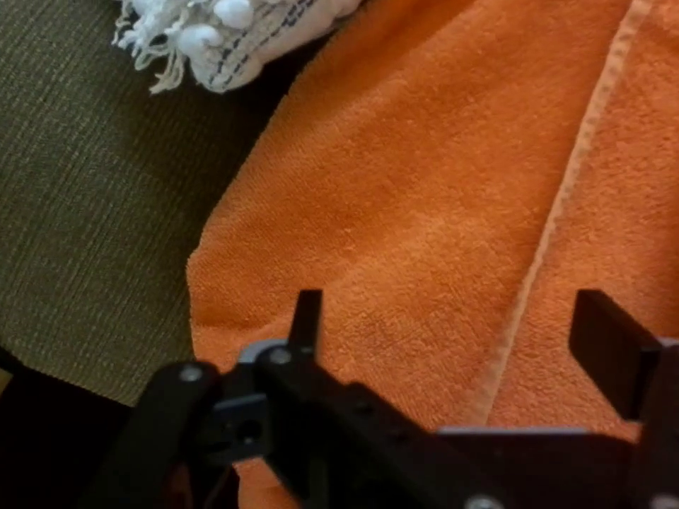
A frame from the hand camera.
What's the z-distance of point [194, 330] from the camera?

27.2 cm.

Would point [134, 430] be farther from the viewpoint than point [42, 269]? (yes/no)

No.

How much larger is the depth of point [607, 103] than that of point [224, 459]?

9.0 cm.

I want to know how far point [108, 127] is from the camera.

27.4 cm.

